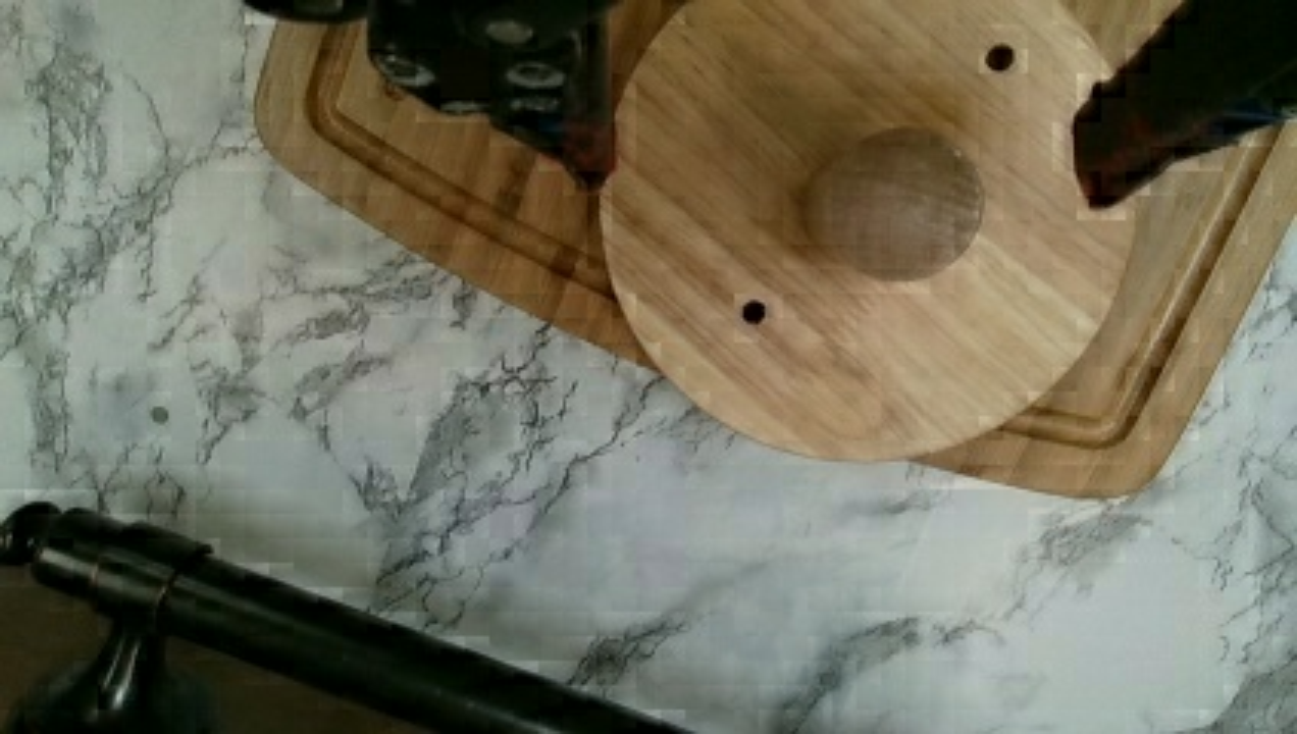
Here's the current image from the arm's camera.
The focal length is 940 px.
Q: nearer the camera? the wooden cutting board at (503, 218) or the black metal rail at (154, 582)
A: black metal rail
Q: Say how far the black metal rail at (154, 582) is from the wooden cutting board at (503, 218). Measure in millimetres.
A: 135
